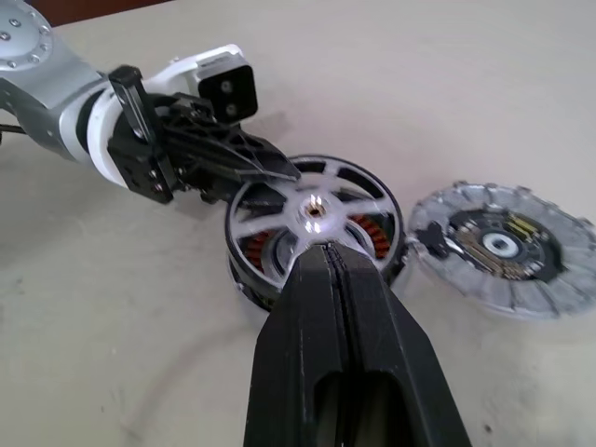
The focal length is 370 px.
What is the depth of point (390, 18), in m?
0.41
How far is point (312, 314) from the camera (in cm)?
6.6
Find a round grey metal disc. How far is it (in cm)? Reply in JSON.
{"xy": [570, 293], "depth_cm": 15.5}
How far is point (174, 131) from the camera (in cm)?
18.3
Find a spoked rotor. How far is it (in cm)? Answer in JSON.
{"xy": [338, 202], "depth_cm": 18.0}
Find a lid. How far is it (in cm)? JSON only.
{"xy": [501, 244], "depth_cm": 17.7}
